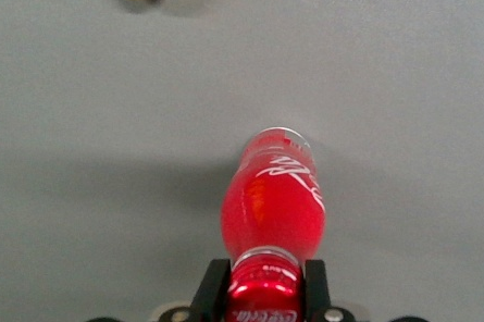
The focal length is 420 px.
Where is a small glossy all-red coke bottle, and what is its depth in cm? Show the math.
Position in the image: (272, 220)
Edges: (223, 238), (321, 238)
Size in pixels = 321 - 223 = 98 px
Physical size ≈ 4.2 cm
Depth = focal length * physical size / size in pixels = 420 * 4.2 / 98 = 18.0 cm
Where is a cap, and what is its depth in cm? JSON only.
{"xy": [264, 313], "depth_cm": 13.1}
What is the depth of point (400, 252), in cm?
32.7
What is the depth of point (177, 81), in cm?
29.6
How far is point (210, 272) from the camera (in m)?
0.139
